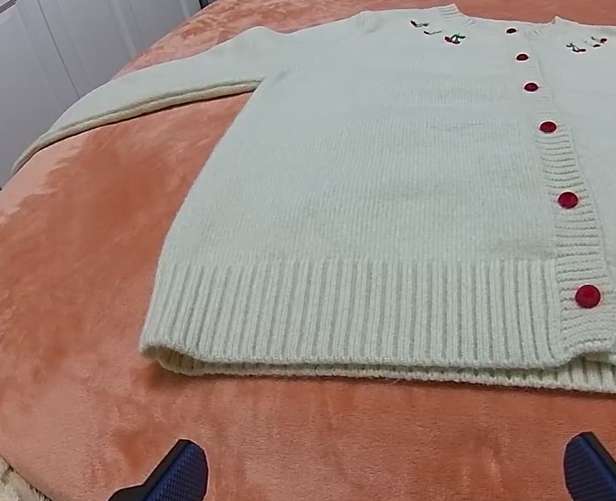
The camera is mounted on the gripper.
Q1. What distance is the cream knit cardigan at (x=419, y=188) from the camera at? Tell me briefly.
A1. In camera coordinates, the cream knit cardigan at (x=419, y=188) has a depth of 26.2 cm.

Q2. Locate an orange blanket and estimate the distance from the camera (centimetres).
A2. (x=96, y=275), 27.8 cm

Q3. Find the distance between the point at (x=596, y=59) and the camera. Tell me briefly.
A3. Relative to the camera, the point at (x=596, y=59) sits at a depth of 38.3 cm.

